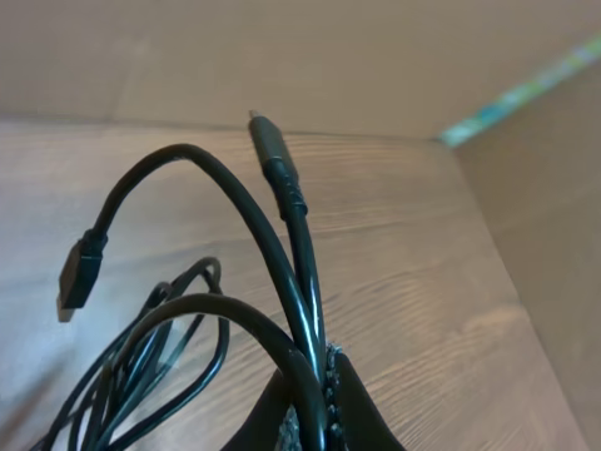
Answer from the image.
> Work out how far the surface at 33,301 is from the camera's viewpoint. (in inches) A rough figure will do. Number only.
14
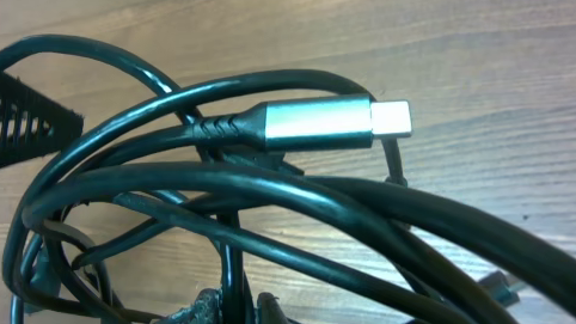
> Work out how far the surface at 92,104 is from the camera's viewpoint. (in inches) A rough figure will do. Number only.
22
